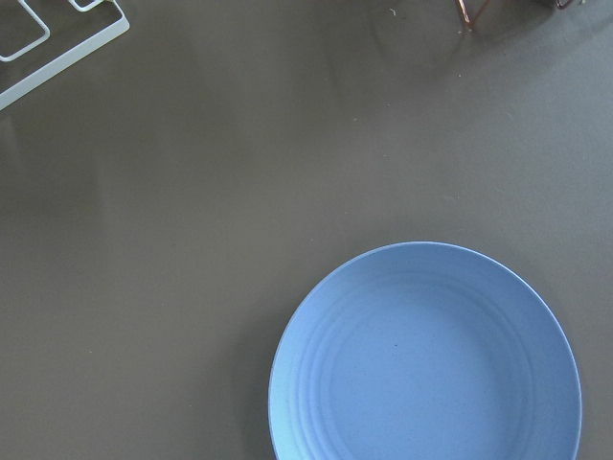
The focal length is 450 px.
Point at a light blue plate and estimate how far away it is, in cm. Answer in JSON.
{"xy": [422, 354], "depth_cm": 34.2}
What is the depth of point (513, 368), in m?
0.338
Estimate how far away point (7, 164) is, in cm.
35.0
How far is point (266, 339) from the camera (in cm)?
34.2
